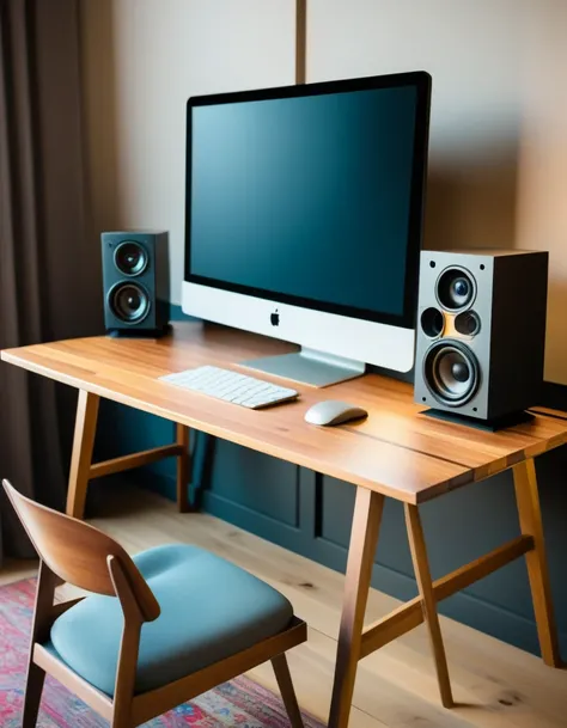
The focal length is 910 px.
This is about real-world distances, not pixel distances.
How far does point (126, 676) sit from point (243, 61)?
174 centimetres

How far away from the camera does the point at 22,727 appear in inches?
65.5

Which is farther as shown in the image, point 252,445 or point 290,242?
point 290,242

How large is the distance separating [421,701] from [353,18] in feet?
5.20

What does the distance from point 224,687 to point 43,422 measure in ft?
3.79

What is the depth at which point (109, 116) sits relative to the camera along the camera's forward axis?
2984 millimetres

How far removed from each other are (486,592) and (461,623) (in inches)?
5.0

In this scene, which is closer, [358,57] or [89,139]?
[358,57]

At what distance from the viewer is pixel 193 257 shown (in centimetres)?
235

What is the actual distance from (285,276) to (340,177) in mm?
280

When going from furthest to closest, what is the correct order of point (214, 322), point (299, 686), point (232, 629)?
1. point (214, 322)
2. point (299, 686)
3. point (232, 629)

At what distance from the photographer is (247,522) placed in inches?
111

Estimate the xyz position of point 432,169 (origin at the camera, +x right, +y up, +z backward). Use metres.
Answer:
(0.34, 0.45, -2.10)

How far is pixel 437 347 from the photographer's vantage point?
1.72 meters

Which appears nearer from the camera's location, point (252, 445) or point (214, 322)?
point (252, 445)

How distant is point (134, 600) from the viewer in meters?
1.26

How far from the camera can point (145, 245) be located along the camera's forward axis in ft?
7.92

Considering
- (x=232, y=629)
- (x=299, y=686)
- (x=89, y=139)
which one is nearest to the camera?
(x=232, y=629)

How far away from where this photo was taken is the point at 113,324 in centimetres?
245

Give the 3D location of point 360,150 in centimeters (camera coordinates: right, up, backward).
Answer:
(16, 44, -186)

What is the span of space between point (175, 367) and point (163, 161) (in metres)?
0.94

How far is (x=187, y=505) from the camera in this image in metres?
2.97

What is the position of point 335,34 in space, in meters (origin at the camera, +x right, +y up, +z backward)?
(0.13, 0.81, -2.24)
